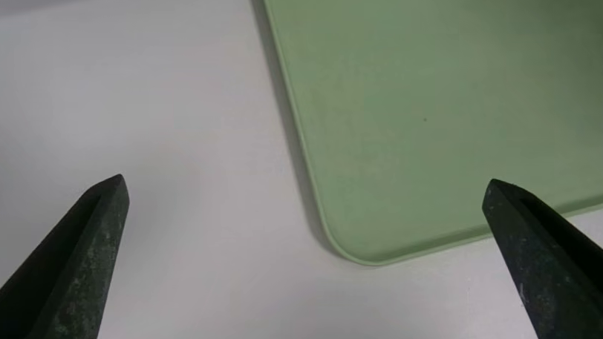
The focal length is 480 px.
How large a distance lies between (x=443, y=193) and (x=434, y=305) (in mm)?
75

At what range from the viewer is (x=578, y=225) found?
33.7 cm

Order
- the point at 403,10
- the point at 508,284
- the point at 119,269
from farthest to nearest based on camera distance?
the point at 403,10
the point at 508,284
the point at 119,269

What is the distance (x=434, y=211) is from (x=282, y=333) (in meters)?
0.13

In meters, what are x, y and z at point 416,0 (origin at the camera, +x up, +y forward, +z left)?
(0.117, 0.348, -0.079)

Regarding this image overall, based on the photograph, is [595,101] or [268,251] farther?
[595,101]

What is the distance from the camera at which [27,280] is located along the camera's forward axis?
0.278ft

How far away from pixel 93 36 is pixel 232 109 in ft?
0.35

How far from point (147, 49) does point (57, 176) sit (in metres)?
0.10

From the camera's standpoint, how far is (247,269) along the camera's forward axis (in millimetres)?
307

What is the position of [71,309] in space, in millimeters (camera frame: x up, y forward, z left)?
(-26, 86, 43)

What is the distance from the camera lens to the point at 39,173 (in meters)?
0.30

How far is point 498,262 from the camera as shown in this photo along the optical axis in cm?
32.6

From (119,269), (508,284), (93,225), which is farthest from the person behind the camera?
(508,284)

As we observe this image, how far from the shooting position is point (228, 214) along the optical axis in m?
0.31

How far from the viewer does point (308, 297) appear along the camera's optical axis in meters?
0.31

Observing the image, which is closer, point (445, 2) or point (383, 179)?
point (383, 179)

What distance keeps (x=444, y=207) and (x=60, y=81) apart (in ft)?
0.89

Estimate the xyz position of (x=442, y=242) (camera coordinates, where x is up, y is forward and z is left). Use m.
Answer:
(-0.049, 0.323, -0.094)

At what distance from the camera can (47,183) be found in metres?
0.30

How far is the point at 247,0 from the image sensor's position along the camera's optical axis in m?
0.34

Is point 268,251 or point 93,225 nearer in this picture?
point 93,225

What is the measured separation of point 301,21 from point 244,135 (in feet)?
0.29
